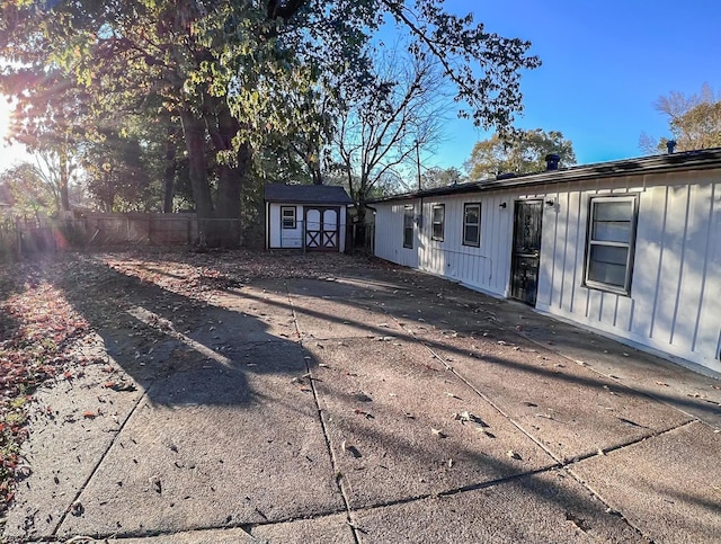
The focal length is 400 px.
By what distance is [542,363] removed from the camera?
4500mm

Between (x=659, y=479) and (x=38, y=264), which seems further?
(x=38, y=264)

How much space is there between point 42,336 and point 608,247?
776 cm

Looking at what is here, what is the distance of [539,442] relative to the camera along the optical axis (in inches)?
112

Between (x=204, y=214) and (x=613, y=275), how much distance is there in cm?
1555

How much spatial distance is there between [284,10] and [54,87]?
7.55 m

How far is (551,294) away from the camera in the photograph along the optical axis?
6852 mm

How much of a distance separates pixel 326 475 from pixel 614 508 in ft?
5.23

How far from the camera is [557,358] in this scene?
15.3 feet

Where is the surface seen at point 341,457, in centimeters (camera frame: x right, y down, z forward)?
(-12, 120, 258)

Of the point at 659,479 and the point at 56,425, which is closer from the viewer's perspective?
the point at 659,479

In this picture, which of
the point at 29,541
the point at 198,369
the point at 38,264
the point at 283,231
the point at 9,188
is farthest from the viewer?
the point at 9,188

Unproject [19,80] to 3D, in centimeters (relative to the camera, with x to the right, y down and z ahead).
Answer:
(-964, -542, 1131)

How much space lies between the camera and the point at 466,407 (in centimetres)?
335

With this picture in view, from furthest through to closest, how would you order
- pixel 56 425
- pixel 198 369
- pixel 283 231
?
pixel 283 231 → pixel 198 369 → pixel 56 425

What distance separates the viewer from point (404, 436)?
2.86 metres

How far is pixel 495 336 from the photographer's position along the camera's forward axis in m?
5.54

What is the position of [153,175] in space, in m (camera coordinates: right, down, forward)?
(-13.33, -6.25, 25.80)

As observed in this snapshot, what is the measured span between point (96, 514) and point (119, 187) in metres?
28.2

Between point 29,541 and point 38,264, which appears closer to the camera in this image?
point 29,541

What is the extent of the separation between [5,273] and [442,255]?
11315 millimetres

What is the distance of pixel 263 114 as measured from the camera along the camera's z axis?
243 inches

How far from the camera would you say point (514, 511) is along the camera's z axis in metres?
2.13
